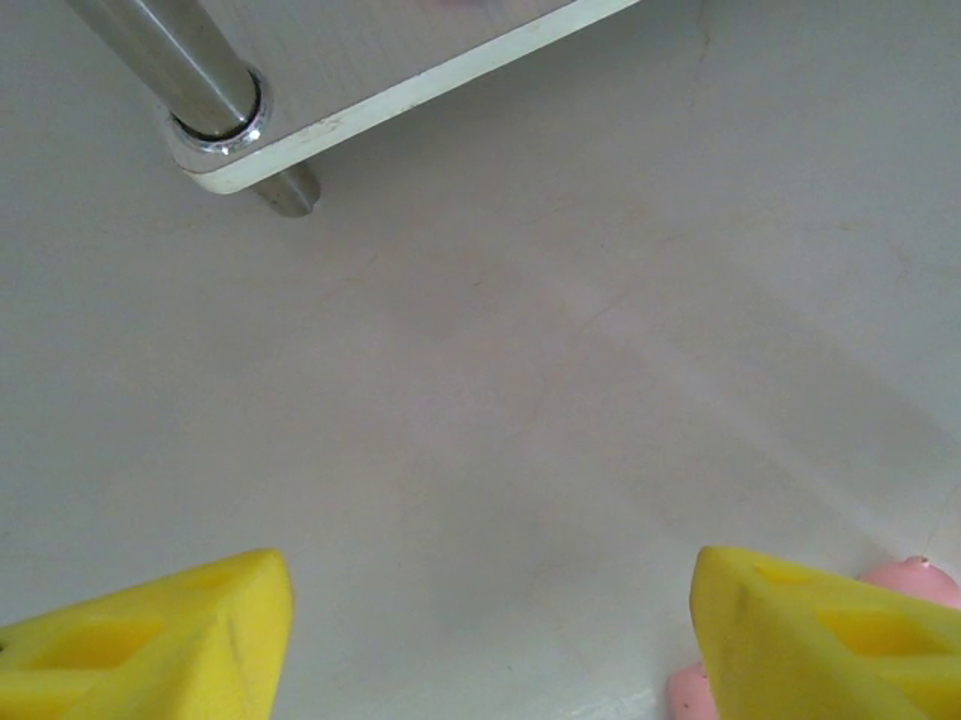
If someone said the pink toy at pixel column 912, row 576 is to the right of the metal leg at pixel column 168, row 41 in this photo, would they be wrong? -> no
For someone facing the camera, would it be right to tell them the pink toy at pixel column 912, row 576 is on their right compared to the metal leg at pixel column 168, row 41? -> no
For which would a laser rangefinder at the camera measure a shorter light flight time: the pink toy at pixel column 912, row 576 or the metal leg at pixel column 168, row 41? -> the metal leg
